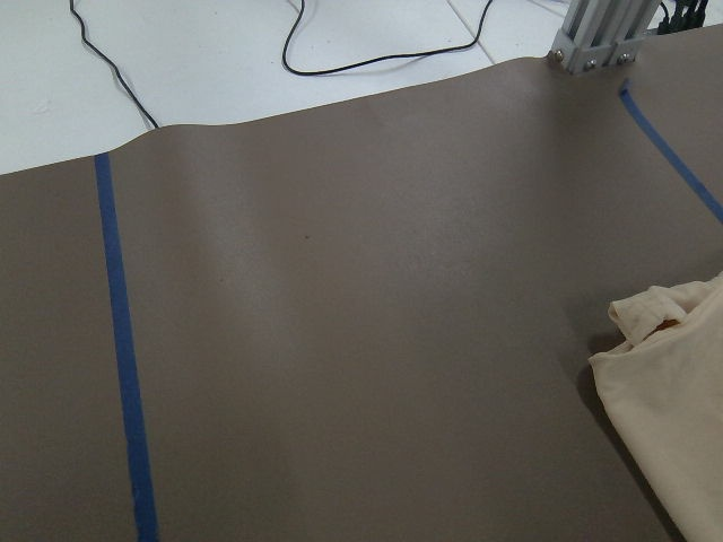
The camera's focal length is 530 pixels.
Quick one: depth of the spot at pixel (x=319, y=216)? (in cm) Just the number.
35.3

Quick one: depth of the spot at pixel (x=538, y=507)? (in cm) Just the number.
26.1

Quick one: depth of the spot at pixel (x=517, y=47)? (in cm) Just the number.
62.7

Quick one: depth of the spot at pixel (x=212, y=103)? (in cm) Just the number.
56.2

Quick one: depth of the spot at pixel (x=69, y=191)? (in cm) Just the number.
35.8

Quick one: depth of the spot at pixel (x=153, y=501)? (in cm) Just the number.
25.8

